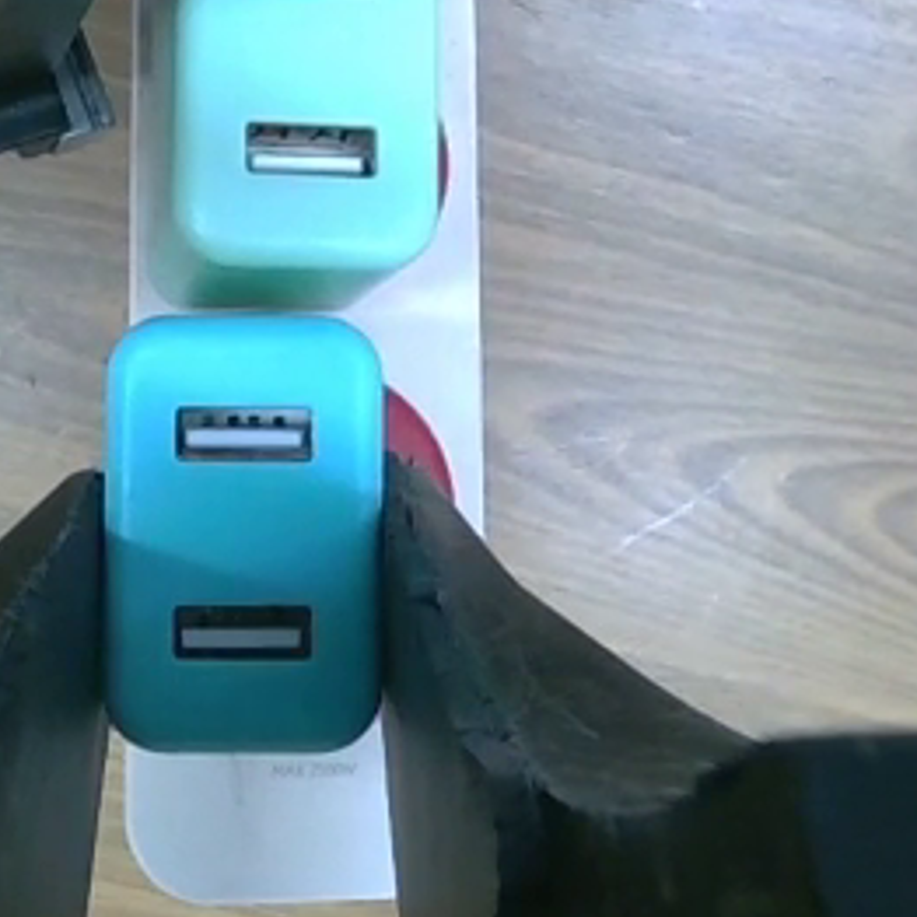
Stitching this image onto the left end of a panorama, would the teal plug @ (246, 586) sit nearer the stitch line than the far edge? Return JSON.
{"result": "no"}

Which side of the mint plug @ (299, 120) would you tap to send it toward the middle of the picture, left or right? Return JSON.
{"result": "left"}

